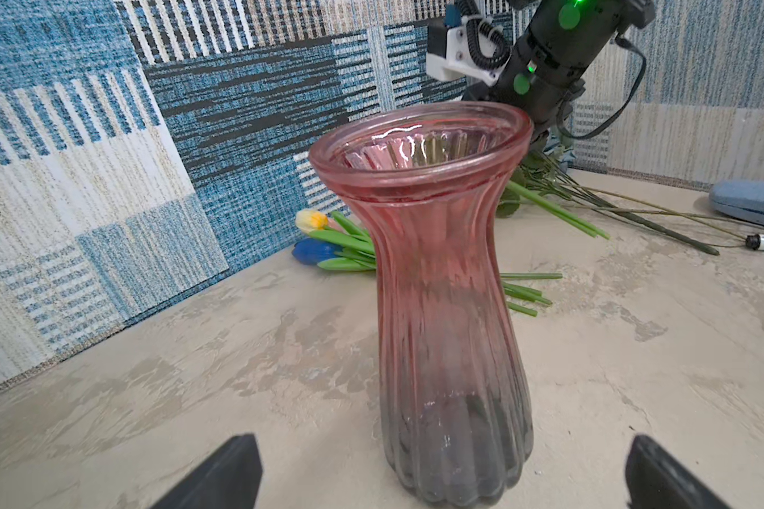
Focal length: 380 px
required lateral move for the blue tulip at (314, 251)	left
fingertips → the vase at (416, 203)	8 cm
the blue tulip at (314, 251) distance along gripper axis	38 cm
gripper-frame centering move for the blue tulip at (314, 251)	left: 16 cm; down: 15 cm
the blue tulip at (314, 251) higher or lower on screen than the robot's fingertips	higher
